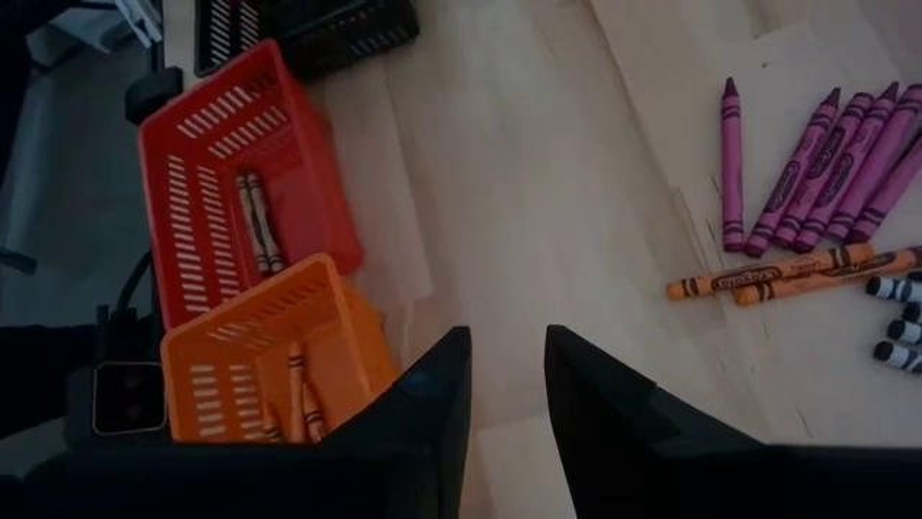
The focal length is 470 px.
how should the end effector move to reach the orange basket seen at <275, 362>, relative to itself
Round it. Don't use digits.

Thirteen centimetres to the left; ten centimetres down; fifteen centimetres forward.

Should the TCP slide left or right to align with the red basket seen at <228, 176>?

Left.

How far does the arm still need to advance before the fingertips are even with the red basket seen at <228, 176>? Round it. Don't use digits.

Twenty-four centimetres.

